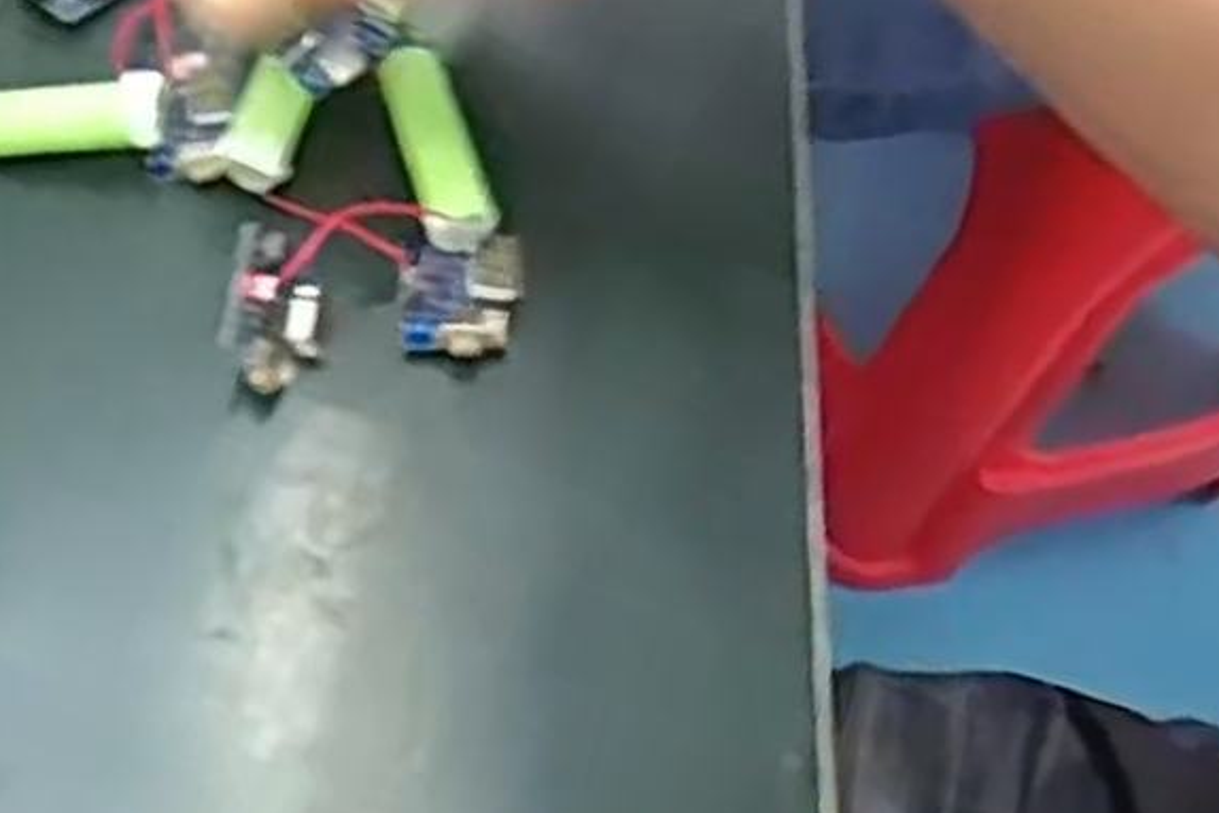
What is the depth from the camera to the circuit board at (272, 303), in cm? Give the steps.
Edges: (288, 231), (258, 406)
Real size parallel to the image plane ≈ 3.7 cm
Size in the image = √((288 - 258)² + (406 - 231)²) = 178 px
Focal length ≈ 1660 px
Depth = focal length × real size / size in the image = 1660 × 3.7 / 178 = 34.5 cm
